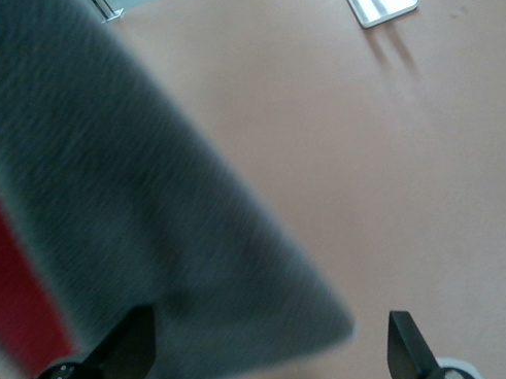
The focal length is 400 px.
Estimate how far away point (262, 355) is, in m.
0.16
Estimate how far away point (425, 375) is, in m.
0.11
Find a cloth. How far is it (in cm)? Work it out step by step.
Position in the image: (128, 213)
Opposite edges: (16, 239), (181, 113)
Size in the image = sqrt((181 - 16)^2 + (239 - 113)^2) = 208 px
True size ≈ 6.9 cm
Depth = focal length * true size / size in the image = 400 * 6.9 / 208 = 13.3 cm
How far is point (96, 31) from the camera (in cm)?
11.5
